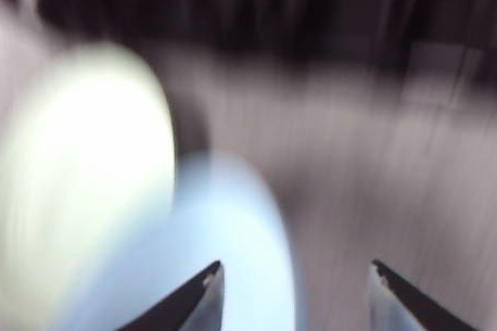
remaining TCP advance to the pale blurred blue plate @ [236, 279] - 154 mm
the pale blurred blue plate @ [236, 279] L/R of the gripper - left
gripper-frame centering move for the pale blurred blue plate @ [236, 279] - 39 mm to the left, then 102 mm down
